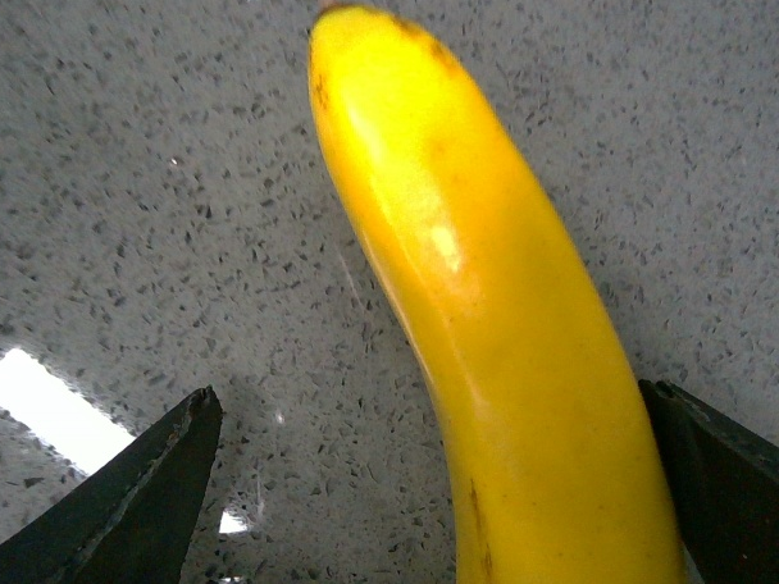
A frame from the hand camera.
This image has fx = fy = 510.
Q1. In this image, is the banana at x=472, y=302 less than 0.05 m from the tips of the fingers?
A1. yes

